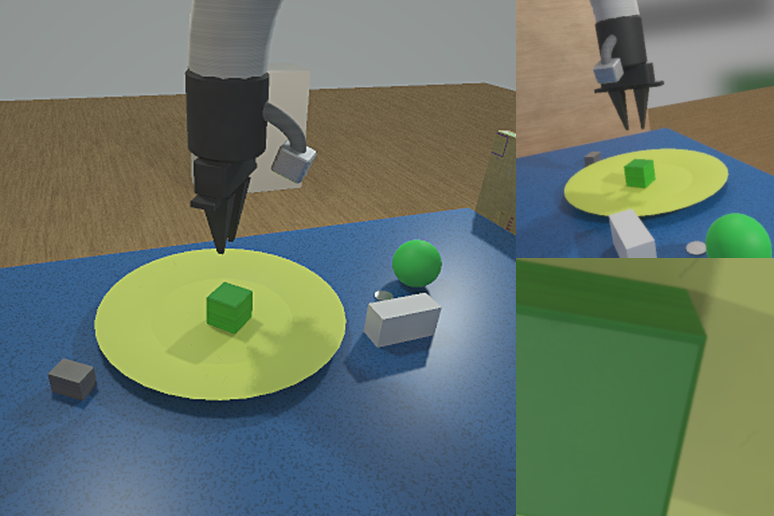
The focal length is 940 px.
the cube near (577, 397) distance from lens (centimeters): 14.9
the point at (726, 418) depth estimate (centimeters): 19.0
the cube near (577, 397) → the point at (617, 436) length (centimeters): 0.9
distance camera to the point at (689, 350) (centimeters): 14.7
